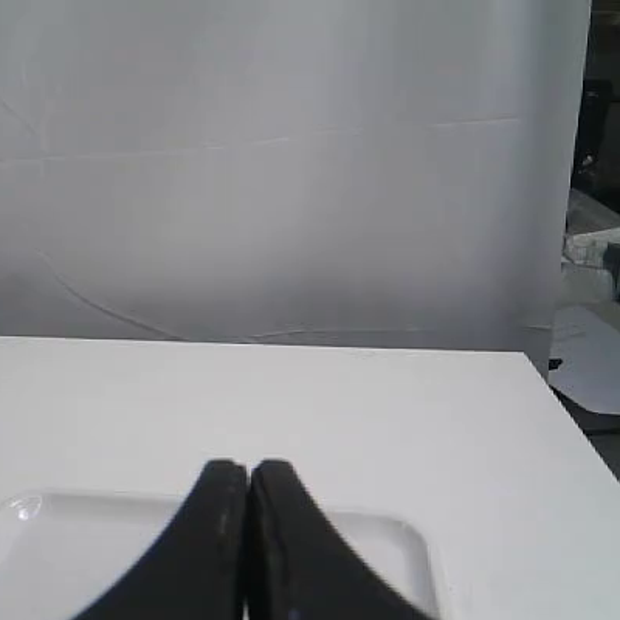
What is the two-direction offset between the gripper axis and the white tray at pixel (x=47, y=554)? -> left: 10.7cm and down: 19.3cm
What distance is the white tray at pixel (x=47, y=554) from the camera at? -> approx. 43.8cm
